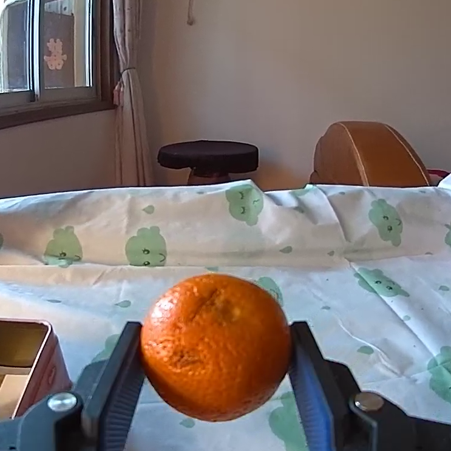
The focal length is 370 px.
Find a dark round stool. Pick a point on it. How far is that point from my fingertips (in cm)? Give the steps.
Where the fingertips would meet: at (215, 333), depth ≈ 13.1 cm
Dark round stool: at (211, 159), depth ≈ 199.8 cm
Ahead = object depth - fingertip depth = 199.8 - 13.1 = 186.7 cm
Right of the fingertips ≈ -2.4 cm
Down from the fingertips ≈ -45.4 cm
Distance = √(ahead² + right² + down²) = √(186.7² + (-2.4)² + (-45.4)²) = 192.2 cm
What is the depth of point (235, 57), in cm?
228.8
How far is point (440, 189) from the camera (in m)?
0.481
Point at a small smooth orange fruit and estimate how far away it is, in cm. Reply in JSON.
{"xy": [214, 335], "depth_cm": 9.6}
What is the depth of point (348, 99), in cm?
223.9
